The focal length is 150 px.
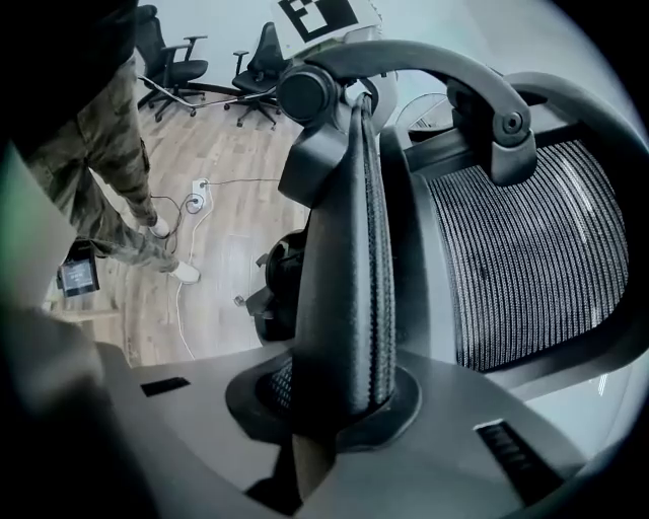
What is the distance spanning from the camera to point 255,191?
109.3 cm

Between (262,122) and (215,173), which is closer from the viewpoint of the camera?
(215,173)

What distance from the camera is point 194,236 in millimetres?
799

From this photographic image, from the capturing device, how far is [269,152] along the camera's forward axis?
4.116ft

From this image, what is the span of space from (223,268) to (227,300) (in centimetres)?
20.4

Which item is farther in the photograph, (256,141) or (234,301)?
(256,141)

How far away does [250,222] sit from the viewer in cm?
102.4

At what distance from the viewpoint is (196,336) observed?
2.193ft

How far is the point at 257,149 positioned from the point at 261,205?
25.17 inches

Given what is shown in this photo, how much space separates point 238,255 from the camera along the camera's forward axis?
928mm

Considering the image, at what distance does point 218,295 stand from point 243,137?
4.753 ft

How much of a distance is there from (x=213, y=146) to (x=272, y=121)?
71.8 cm

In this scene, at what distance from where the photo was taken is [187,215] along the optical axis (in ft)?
2.605

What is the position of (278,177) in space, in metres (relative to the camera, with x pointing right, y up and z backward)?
(-0.425, 0.713, -1.236)

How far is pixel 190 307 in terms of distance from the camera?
69.5 centimetres

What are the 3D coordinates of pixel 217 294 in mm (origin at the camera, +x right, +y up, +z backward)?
(-658, -220, -803)

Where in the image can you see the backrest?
[349, 253]

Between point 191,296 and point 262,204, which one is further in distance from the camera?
point 262,204
